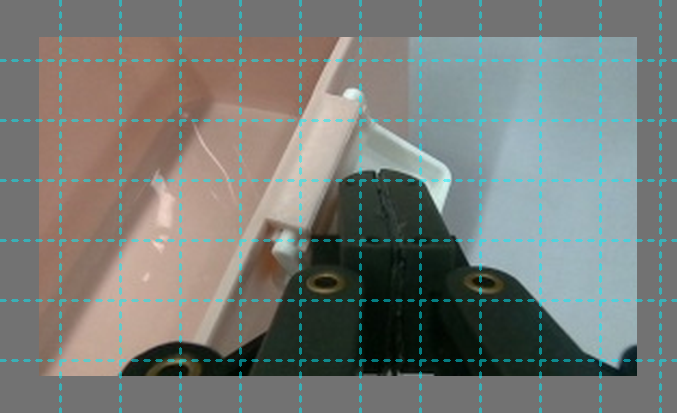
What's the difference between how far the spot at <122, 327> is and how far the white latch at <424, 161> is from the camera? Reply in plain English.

My estimate is 113 mm.

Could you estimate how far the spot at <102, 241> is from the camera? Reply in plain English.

Close to 245 mm.

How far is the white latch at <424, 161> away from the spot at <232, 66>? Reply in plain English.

roughly 181 mm

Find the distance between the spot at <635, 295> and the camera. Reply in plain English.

It's 194 mm away.

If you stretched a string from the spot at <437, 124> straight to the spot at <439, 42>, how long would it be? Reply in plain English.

My estimate is 63 mm.

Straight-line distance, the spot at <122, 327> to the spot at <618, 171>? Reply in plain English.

Close to 249 mm.

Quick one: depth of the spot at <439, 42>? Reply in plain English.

Approximately 284 mm.

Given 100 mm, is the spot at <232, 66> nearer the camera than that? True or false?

False

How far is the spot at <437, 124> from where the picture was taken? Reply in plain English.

The depth is 254 mm.

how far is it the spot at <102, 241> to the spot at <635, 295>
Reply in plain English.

About 255 mm, straight-line.

